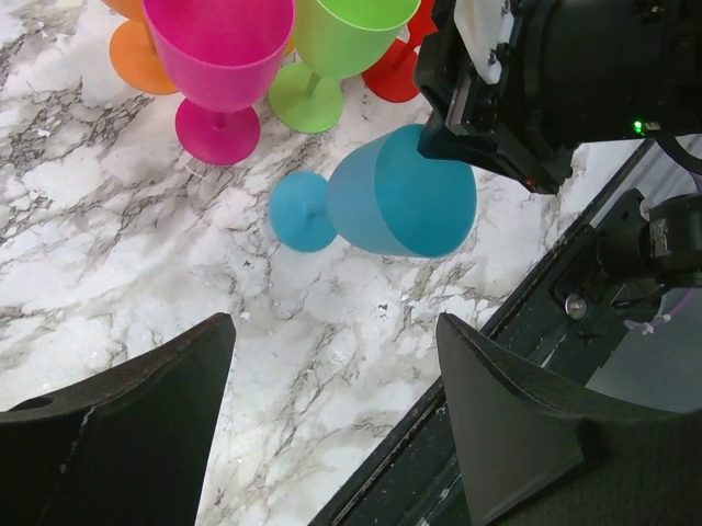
(1) Pick the nearer of the point at <404, 34> and the point at <486, 473>.
Solution: point at <486, 473>
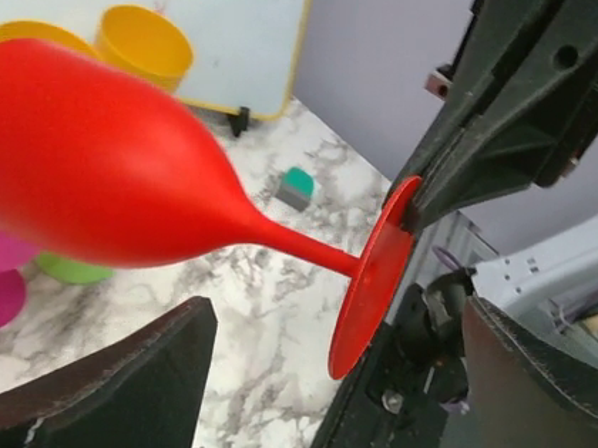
(2) Pick the nearer of the point at <54, 206> and the point at <380, 416>.
Solution: point at <54, 206>
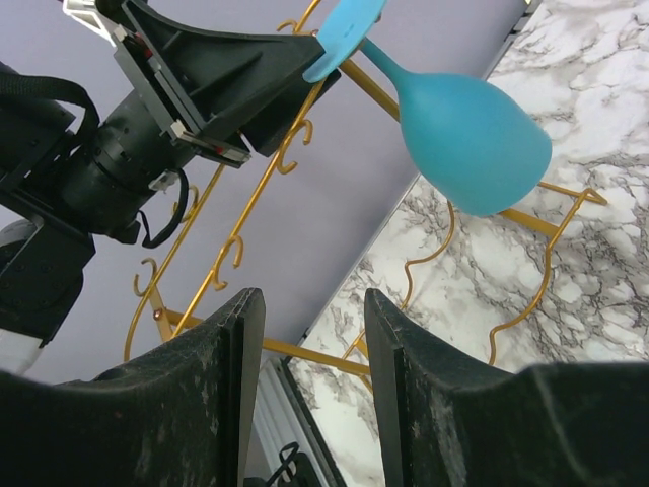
(3) Pick the nearer of the point at <458, 50> and the point at <88, 60>.
Solution: point at <88, 60>
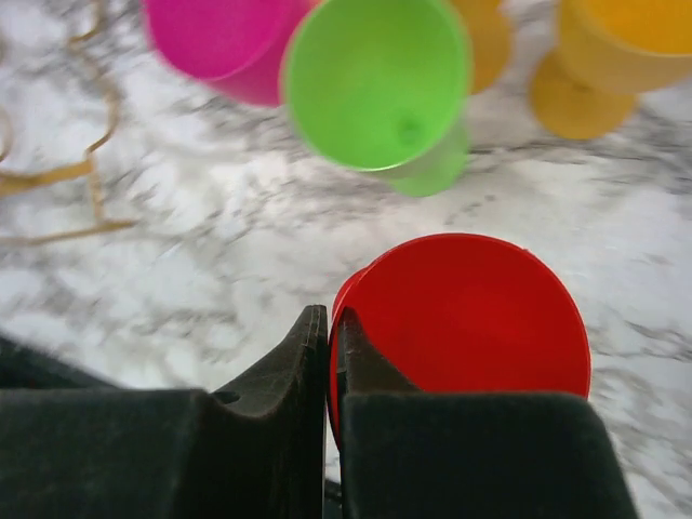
(4) Pick the nearer of the point at <669, 482> and the point at <549, 327>.
Solution: point at <549, 327>
